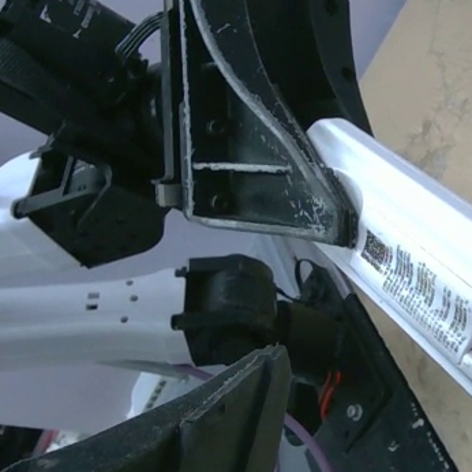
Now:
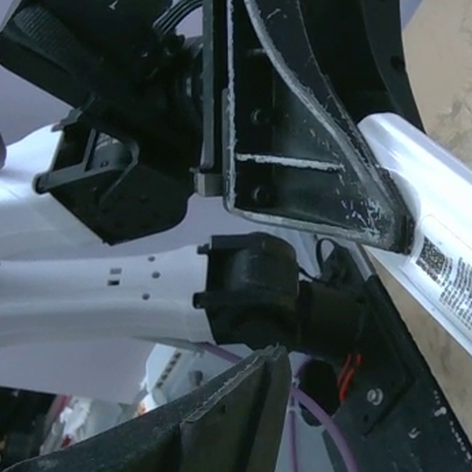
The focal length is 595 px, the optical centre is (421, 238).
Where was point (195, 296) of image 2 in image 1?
[173, 318]
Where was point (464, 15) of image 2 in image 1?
[432, 38]
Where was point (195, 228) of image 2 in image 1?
[172, 250]
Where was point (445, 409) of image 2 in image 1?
[422, 421]
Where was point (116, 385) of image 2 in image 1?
[103, 418]
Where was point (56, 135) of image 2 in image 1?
[34, 162]
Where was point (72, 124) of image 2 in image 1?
[49, 152]
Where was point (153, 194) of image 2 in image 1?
[129, 215]
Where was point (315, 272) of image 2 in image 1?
[295, 292]
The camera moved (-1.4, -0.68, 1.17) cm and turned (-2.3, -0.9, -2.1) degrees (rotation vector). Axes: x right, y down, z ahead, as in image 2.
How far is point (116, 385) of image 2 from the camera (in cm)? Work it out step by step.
Match in image 1: (103, 418)
Lens distortion: small
With the camera's turn undone = (103, 418) rotated by (2.3, 0.9, 2.1) degrees = (112, 380)
Disparity in y = 380 - 385 = -5 px, too small to triangulate
Depth ≈ 97.4 cm
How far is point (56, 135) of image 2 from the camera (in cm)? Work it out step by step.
Match in image 1: (34, 162)
Lens distortion: too large to triangulate
Depth ≈ 33.8 cm
